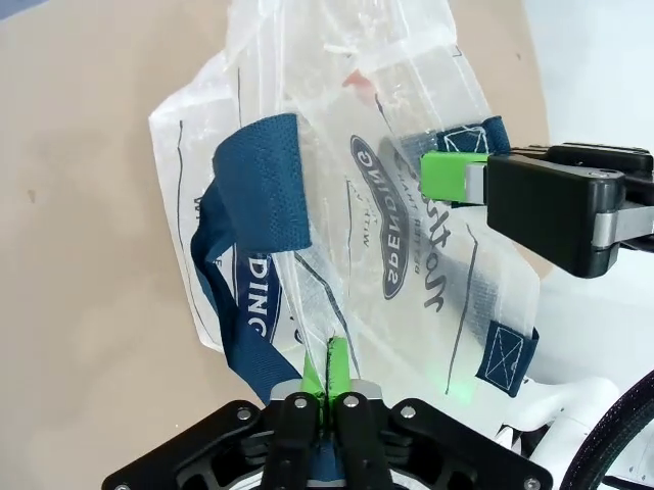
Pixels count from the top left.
Has the point at [551, 114] got more than 38 centimetres of space between it and the camera? Format: JSON Answer: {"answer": true}
Report the depth value at the point at [440, 429]. I need it in cm. Format: JSON Answer: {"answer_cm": 9.0}
How far is the point at [440, 429] located from the point at [555, 349]? I need it in cm. Format: JSON Answer: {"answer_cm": 93.2}
please estimate depth for the point at [354, 395]
I need it in cm. Format: JSON Answer: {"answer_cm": 10.2}
How far does the point at [571, 364] lie from the point of view of this shot? I need it in cm. Format: JSON Answer: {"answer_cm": 77.4}
Is the point at [134, 69] less than 40 centimetres out from the lens? Format: JSON Answer: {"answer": true}
depth of the point at [20, 392]
I need it in cm. Format: JSON Answer: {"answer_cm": 28.9}
